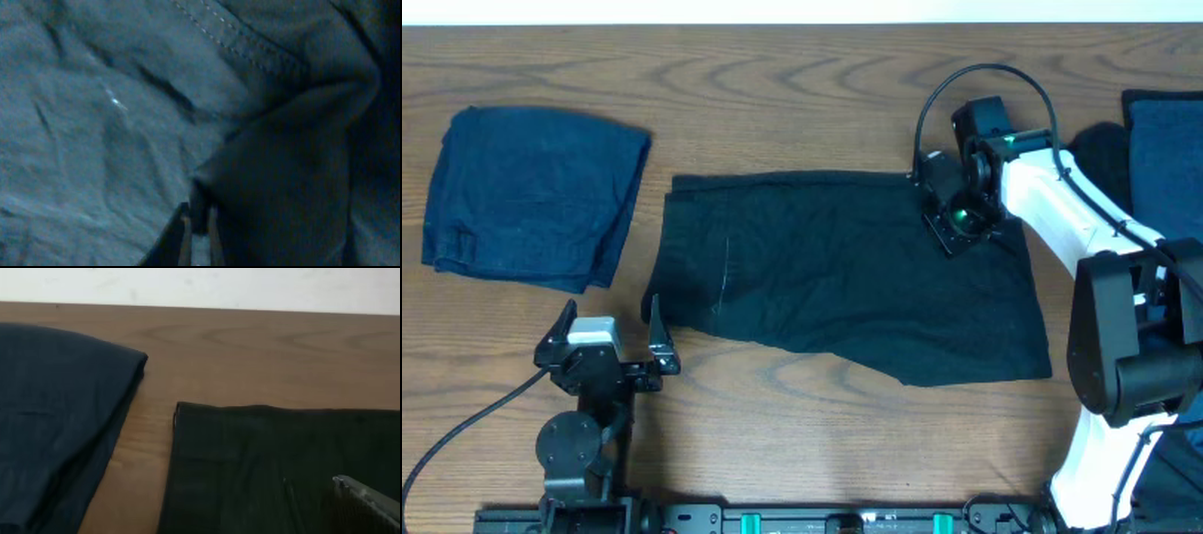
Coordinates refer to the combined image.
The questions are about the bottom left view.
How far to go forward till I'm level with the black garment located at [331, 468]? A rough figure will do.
It's 17 centimetres.

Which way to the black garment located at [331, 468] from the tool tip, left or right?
The black garment located at [331, 468]? right.

